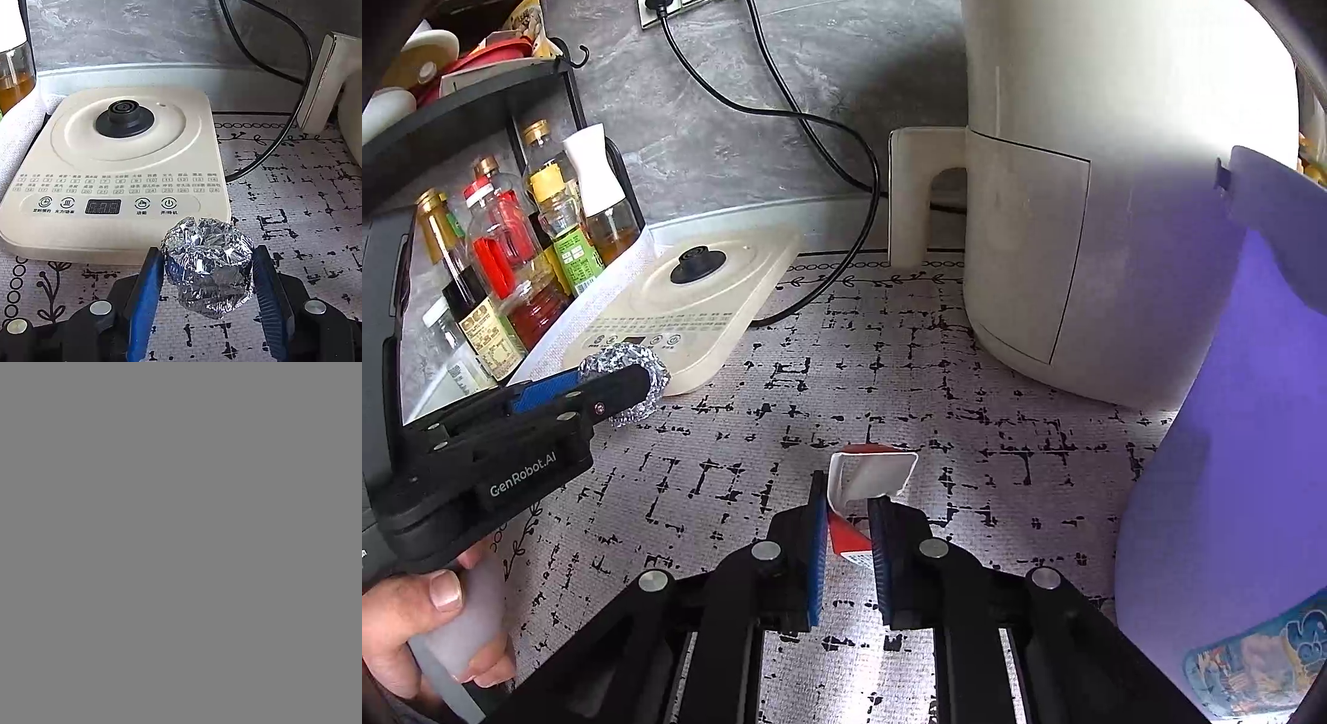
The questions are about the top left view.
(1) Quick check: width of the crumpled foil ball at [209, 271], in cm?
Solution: 3.4 cm
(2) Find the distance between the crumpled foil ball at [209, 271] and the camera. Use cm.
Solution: 10.5 cm
